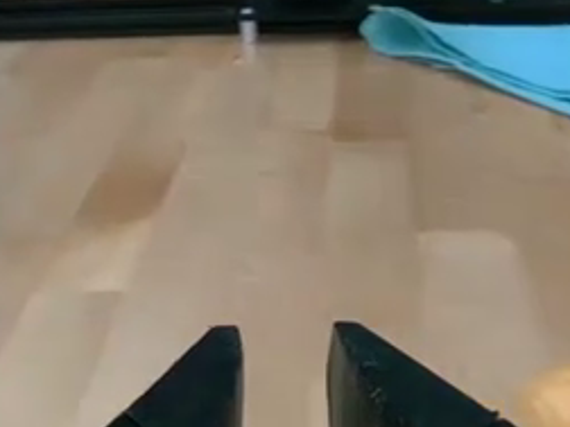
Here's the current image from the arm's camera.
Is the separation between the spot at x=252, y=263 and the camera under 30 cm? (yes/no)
No.
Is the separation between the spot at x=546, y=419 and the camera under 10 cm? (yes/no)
No.
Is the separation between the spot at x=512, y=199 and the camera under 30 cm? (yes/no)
No.
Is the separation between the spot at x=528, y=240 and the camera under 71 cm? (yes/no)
Yes.
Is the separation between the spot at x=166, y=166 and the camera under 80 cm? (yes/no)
Yes.
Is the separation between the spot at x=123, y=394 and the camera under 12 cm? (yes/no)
No.
